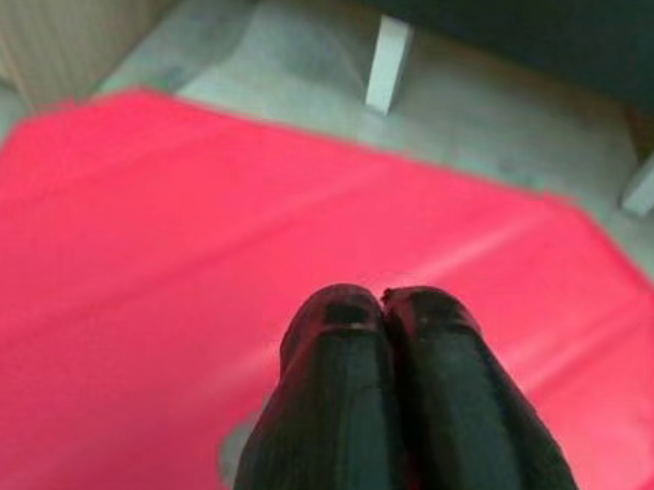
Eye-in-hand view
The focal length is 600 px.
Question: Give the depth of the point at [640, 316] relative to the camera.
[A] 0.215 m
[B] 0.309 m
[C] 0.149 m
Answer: A

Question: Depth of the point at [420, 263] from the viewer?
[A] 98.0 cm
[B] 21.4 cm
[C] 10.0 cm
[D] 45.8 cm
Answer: B

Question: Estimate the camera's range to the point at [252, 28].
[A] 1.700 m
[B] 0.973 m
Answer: B

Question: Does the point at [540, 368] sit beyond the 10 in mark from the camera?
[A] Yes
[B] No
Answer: B

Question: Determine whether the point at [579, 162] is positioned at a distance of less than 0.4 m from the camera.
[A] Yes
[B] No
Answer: B

